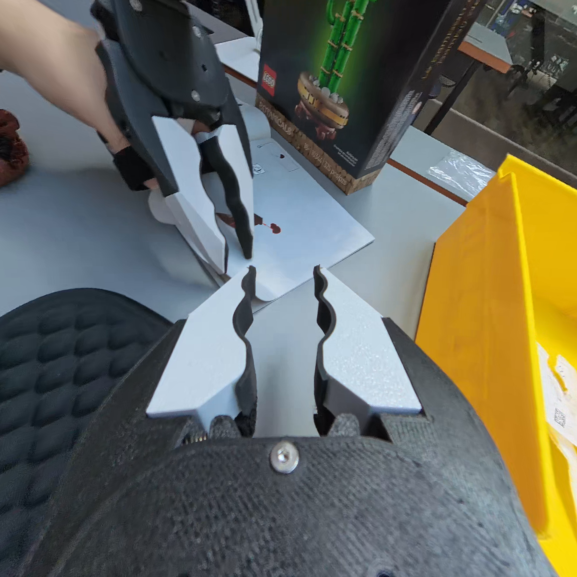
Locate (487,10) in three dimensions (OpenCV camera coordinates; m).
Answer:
(2.072, -2.902, 2.523)

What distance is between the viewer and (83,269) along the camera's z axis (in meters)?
0.177

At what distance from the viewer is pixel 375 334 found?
86 mm

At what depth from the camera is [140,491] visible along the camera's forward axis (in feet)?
0.149

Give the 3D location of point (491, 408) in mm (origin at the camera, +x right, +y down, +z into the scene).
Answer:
(94, 55, 112)

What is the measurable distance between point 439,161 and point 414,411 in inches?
18.27

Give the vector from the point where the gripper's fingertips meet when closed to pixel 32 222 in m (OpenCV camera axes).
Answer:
(-0.193, -0.037, 0.031)

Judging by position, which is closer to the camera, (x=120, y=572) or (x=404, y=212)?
(x=120, y=572)

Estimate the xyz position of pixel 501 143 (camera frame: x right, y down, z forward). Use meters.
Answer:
(2.441, -1.659, 2.775)

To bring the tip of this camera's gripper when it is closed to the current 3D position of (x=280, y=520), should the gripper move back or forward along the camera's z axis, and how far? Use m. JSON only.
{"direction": "back", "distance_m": 0.111}

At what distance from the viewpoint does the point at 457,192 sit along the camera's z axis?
37.8 centimetres

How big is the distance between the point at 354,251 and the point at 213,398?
0.728 feet

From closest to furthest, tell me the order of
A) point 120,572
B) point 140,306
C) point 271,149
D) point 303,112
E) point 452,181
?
point 120,572
point 140,306
point 303,112
point 271,149
point 452,181

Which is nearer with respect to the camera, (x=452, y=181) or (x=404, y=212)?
(x=404, y=212)

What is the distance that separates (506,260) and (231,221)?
216mm

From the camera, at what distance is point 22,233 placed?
0.178 m

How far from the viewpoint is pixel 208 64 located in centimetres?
16.0

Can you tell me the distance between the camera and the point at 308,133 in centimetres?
29.7

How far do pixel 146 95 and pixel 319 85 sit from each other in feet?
0.652

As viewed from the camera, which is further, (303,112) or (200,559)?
(303,112)

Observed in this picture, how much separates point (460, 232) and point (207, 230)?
241 mm

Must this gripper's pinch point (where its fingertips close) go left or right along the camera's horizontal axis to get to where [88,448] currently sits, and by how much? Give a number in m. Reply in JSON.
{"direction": "left", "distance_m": 0.044}

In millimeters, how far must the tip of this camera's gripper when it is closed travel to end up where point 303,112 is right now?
238

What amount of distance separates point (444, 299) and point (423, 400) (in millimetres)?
172

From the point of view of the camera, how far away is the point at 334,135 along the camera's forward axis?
273 millimetres

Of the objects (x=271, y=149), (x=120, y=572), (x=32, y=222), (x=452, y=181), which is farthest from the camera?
(x=452, y=181)

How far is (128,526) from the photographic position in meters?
0.041
